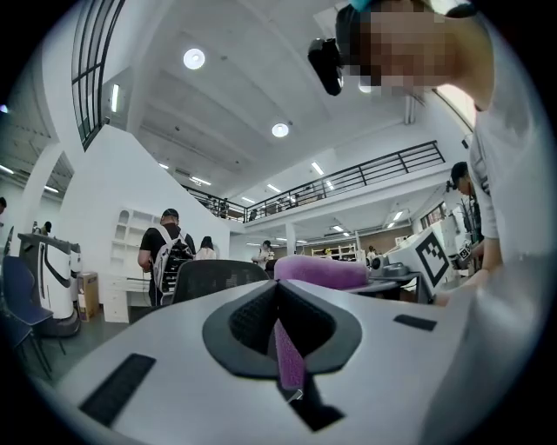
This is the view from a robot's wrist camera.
### distance from camera to pixel (218, 189)?
775 cm

### Find which of pixel (293, 169) and pixel (312, 110) lies farther from the camera.
pixel (293, 169)

### Where along the depth axis is pixel (236, 132), counting from the camera?
458 cm

### Which is at a greater distance from the camera, pixel (169, 183) or pixel (237, 194)?
pixel (237, 194)

### Report the point-to-point distance between pixel (293, 169) and pixel (236, 132).
309 cm

### Give an estimate of the distance between pixel (169, 183) and pixel (312, 110).
495 cm

### Depth to pixel (265, 210), please.
538 cm

### How long would a straight line from pixel (218, 189) to pixel (237, 194) be?
156 cm

